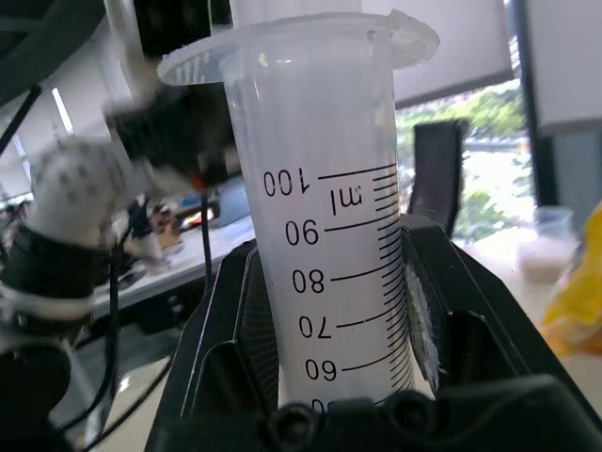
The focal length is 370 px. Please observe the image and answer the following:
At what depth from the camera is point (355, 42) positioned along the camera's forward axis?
0.218 feet

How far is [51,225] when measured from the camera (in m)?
0.225

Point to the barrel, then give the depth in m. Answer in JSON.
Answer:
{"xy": [324, 189], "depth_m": 0.069}

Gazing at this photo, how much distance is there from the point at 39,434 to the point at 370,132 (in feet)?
1.039

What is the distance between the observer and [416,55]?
0.081 m

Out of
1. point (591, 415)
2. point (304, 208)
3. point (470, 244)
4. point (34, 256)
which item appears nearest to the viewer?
point (591, 415)

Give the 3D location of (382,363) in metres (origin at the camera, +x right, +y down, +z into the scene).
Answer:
(0.019, 0.030, 0.080)

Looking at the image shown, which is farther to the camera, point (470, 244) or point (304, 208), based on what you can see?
point (470, 244)

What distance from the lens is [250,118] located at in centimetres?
7.2

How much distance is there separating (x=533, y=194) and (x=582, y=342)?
60.9cm

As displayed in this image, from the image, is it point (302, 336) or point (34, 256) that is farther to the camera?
point (34, 256)

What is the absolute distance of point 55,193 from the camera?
8.50 inches

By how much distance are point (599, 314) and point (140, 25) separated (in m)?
0.394

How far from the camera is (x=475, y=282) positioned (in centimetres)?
6.4

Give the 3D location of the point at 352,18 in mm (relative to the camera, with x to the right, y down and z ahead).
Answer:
(10, -36, 64)

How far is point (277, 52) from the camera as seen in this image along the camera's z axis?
0.066 m

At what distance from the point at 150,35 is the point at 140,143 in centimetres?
6.4

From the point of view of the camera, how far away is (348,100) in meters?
0.068
